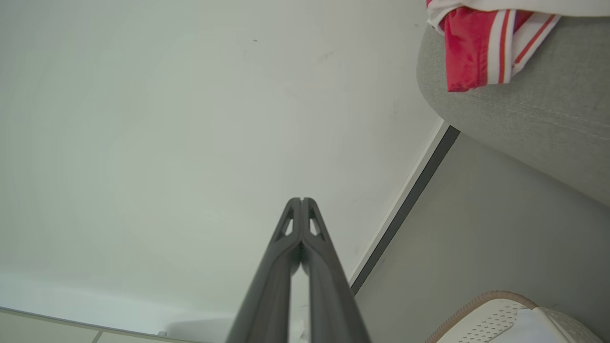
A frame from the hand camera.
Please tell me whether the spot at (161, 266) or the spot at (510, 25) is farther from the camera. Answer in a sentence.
That would be the spot at (161, 266).
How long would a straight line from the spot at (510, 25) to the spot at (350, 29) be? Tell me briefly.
428mm
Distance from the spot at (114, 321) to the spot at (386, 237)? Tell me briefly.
1191mm or so.
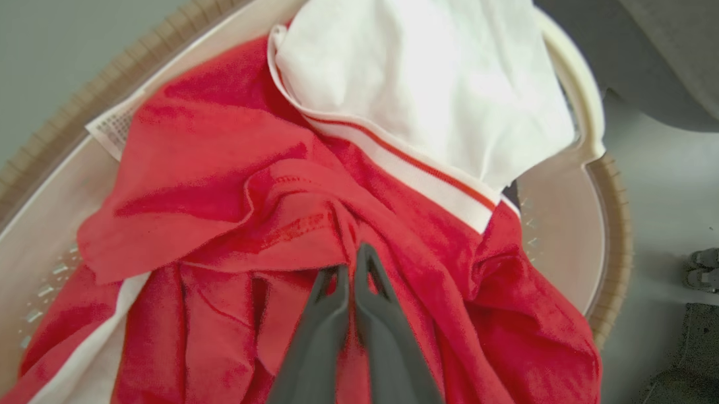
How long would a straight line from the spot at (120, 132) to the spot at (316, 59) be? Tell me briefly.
93mm
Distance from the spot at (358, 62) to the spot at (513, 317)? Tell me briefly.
132mm or so.
